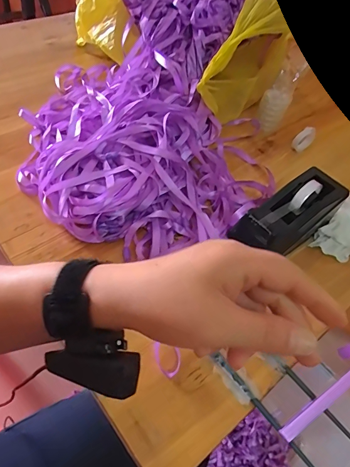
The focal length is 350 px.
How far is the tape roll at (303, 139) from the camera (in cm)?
57.2
